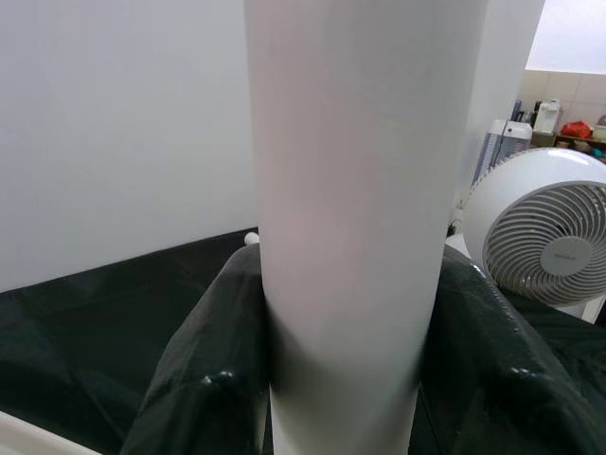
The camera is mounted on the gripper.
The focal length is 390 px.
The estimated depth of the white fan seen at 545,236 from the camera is 649 mm.
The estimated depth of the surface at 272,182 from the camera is 60 mm.
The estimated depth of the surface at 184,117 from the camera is 540 mm.
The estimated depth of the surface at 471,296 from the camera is 65 mm.
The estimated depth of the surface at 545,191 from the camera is 616 mm.
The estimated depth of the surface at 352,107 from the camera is 53 mm.
